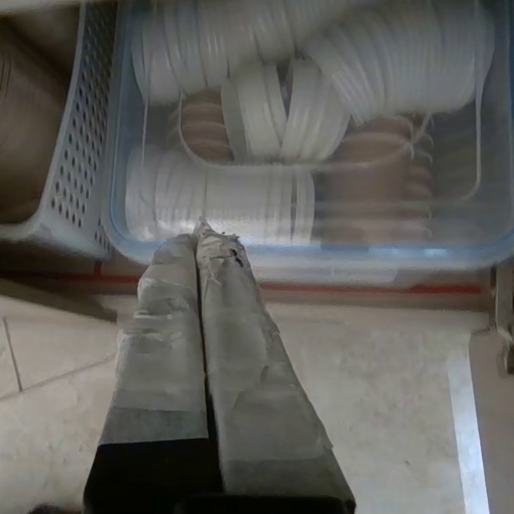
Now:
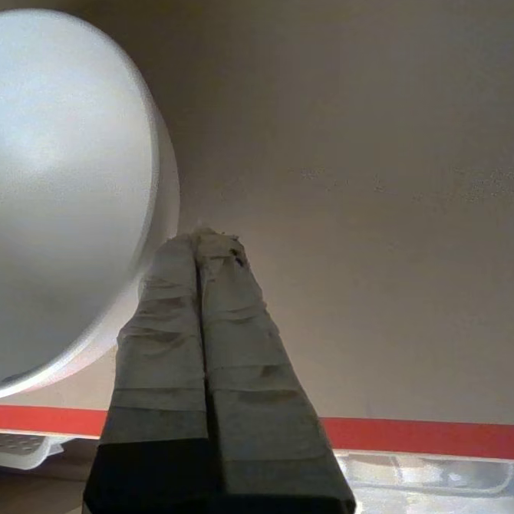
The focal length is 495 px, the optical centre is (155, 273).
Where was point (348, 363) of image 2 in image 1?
out of view
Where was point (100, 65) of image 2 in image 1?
out of view
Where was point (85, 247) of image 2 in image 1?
out of view
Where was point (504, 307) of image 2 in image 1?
out of view
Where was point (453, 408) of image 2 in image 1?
out of view
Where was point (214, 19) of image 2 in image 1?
out of view
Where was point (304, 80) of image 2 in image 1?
out of view
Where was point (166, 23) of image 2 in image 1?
out of view
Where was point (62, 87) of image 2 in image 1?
out of view
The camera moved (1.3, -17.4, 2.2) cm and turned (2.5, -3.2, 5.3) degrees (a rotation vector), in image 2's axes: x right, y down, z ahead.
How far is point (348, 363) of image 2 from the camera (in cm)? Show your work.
Match in image 1: out of view, so can't triangulate
Depth by eye ~ 15.7 cm
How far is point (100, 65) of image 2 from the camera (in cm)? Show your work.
Match in image 1: out of view, so can't triangulate
Depth by eye ~ 15.1 cm
